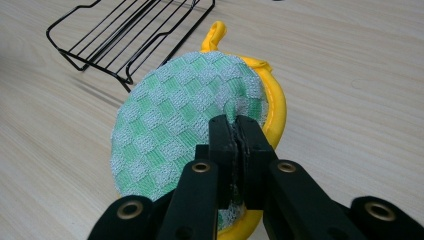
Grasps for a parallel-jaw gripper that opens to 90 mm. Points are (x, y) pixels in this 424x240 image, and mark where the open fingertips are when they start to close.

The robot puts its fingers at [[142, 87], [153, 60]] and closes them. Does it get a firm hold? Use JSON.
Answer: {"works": false, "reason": "misses"}

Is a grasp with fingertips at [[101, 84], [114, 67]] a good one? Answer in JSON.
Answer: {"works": true}

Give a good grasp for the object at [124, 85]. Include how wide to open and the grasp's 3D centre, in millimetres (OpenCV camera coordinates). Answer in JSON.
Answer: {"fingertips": [[89, 79], [110, 61]], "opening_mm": 37, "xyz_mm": [-150, -66, 292]}

